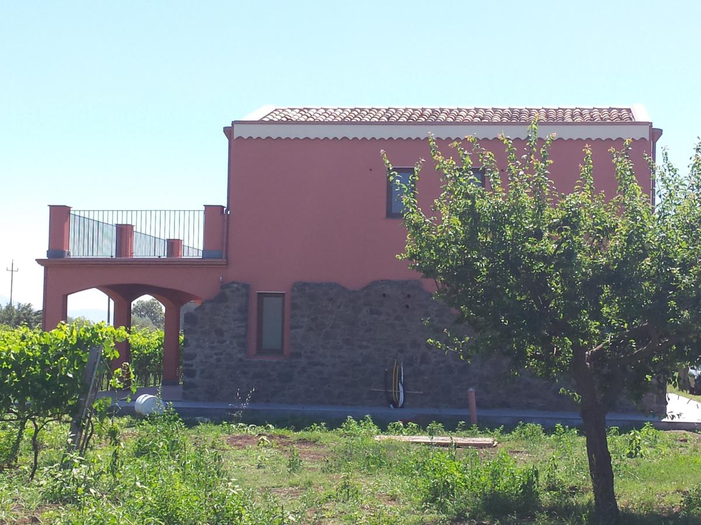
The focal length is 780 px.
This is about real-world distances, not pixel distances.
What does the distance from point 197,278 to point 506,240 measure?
1079 cm

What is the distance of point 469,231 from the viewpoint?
7406 millimetres

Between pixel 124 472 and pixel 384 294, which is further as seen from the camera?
pixel 384 294

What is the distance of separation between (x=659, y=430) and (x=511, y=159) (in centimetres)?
857

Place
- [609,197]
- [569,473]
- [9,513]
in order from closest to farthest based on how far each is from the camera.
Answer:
[9,513] < [569,473] < [609,197]

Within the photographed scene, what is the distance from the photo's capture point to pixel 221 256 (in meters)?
16.9

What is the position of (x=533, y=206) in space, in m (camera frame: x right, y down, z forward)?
(1.72, -0.53, 7.37)

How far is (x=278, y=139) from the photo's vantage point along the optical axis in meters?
16.7

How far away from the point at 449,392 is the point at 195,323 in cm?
547

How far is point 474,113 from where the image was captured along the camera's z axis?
58.0 feet

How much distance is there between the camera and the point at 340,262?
16.6 m

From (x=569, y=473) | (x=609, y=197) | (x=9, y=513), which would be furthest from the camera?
(x=609, y=197)

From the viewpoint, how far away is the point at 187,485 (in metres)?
7.45

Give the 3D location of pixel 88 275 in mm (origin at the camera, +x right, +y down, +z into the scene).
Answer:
(-5801, 278, 17344)

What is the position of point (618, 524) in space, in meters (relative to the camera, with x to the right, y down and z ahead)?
(2.50, 2.44, 7.30)

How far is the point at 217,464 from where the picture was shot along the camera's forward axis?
8.86 meters

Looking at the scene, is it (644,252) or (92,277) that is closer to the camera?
(644,252)

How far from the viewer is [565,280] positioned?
7113mm

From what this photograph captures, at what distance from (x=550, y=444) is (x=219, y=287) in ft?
26.2

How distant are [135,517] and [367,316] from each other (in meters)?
10.1

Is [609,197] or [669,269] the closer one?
[669,269]

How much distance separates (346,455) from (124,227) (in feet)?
32.0

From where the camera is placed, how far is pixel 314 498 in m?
7.97
